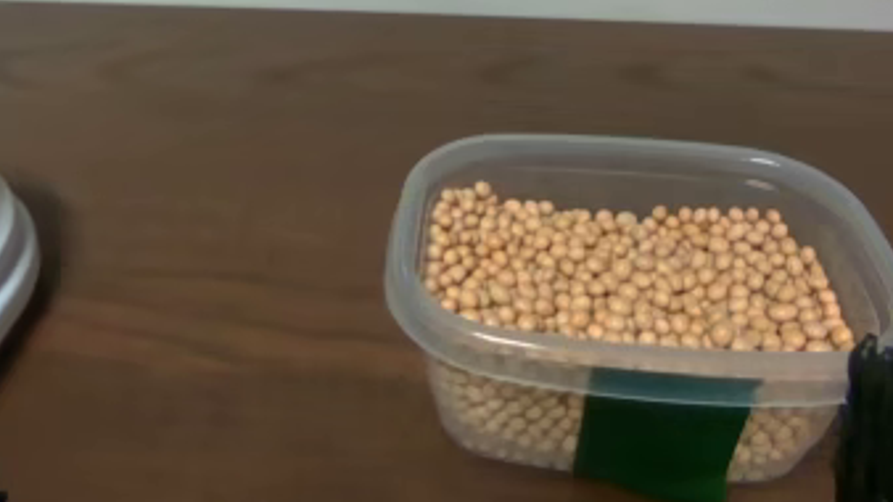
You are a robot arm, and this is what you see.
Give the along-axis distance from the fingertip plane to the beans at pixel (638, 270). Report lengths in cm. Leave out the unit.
18
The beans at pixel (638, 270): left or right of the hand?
right
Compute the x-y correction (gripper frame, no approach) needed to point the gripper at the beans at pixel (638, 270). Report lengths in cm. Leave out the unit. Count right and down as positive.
[8, 9]
